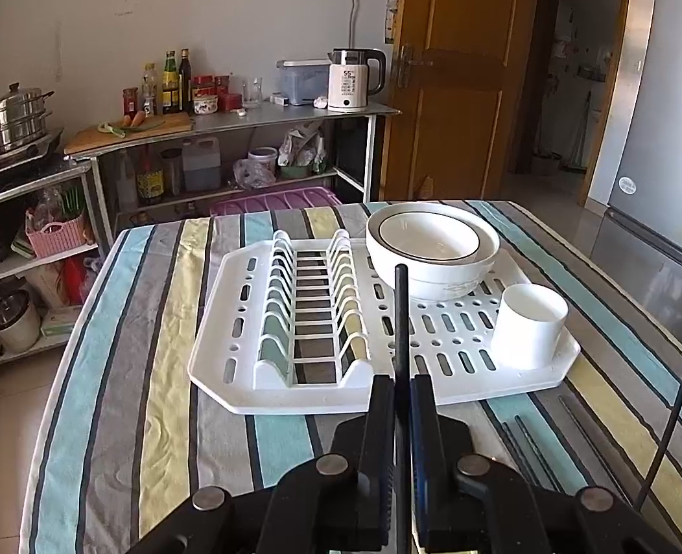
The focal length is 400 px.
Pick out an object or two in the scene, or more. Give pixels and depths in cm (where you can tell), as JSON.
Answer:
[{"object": "white bowl", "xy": [434, 251]}, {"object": "striped tablecloth", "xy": [150, 413], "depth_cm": 32.0}, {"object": "white utensil cup", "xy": [529, 326], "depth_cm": 33.0}]

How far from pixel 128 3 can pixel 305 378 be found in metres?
1.627

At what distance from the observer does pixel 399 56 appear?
1.399 meters

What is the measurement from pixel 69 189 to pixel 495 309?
127.5cm

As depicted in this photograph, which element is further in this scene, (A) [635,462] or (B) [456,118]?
(B) [456,118]

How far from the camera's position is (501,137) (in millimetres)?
1875

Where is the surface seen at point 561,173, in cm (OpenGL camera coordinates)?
(205.8, 100.4, -328.5)

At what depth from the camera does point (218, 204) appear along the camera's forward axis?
1.611 m

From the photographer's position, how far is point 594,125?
309.1cm

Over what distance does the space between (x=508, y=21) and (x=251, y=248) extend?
1.754m

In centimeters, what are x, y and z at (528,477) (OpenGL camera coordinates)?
(14.5, -16.3, -26.5)

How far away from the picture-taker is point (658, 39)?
664 mm

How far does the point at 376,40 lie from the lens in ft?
5.483

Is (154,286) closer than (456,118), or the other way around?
(154,286)

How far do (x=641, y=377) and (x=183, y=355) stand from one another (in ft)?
1.647

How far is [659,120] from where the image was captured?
746 millimetres

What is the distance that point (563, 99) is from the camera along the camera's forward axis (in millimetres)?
3108
